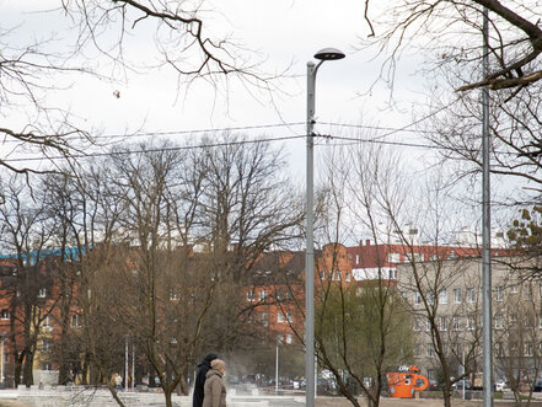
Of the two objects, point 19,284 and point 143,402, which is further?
point 19,284

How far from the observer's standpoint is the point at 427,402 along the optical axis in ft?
212

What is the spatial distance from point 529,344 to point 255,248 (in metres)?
17.8

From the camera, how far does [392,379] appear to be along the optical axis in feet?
217

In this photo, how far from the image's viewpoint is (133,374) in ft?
236

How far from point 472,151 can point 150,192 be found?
8.31 m

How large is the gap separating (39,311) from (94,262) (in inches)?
1463

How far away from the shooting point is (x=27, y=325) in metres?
62.5

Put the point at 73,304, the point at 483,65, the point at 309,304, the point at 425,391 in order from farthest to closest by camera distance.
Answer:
1. the point at 425,391
2. the point at 73,304
3. the point at 309,304
4. the point at 483,65

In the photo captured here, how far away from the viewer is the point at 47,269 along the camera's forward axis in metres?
62.1

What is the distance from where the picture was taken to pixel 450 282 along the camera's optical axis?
28978 millimetres

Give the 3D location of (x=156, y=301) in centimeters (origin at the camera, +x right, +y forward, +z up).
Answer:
(-293, 2630, -252)

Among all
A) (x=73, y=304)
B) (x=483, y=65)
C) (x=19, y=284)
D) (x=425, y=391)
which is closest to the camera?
(x=483, y=65)

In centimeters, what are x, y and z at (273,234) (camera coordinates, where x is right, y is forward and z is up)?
(12, 5467, -163)

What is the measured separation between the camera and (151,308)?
970 inches

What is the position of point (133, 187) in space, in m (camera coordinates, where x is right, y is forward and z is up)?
(-3.35, 24.97, 0.39)

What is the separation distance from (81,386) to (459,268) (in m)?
19.4

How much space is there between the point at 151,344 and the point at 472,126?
1032cm

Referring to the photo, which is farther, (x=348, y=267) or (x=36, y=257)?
(x=36, y=257)

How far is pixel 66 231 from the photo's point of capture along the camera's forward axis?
198ft

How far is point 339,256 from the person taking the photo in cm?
2739

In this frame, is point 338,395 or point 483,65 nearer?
point 483,65

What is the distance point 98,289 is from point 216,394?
9.87 meters
